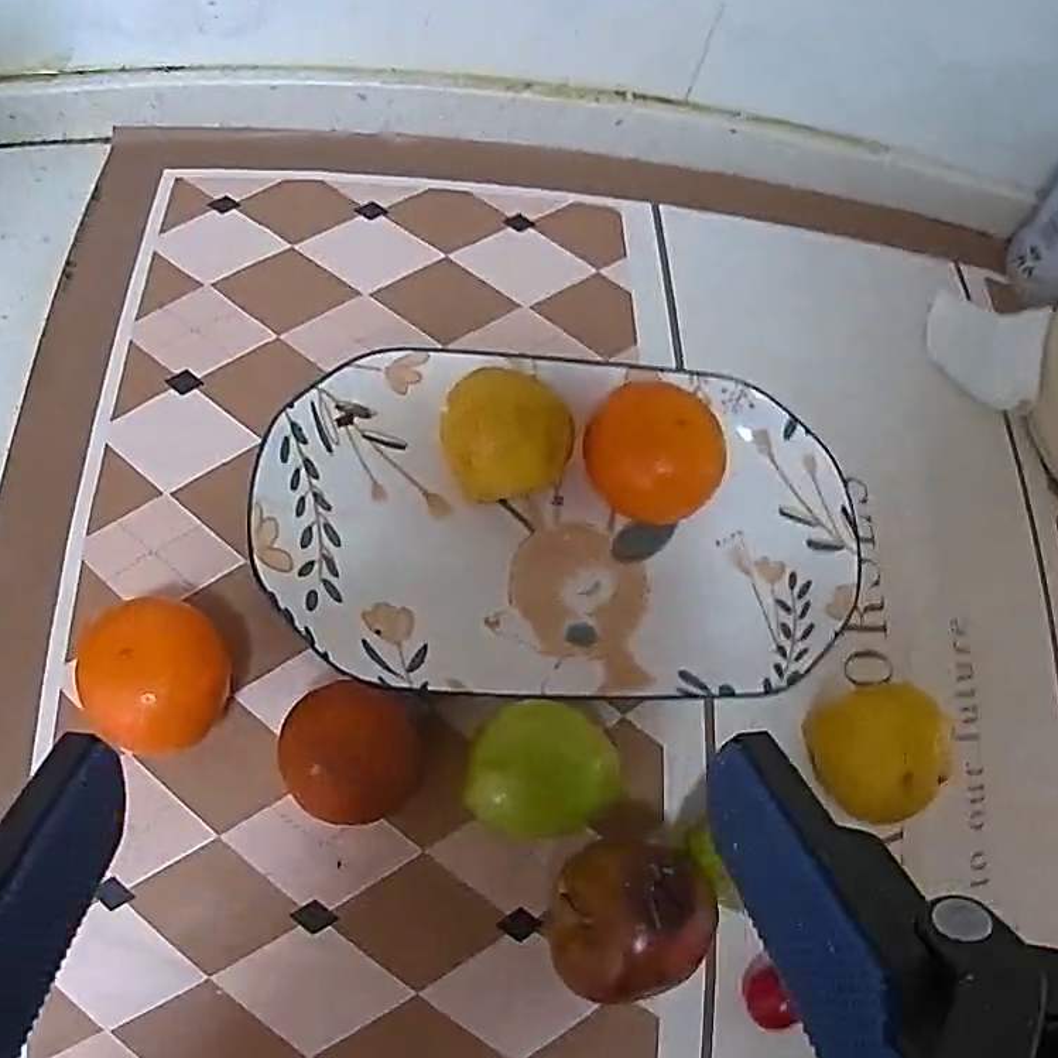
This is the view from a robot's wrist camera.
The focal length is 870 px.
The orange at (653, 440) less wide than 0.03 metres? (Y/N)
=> N
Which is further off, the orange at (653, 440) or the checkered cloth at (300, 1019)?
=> The orange is more distant.
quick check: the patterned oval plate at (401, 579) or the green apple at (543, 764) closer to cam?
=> Should be the green apple.
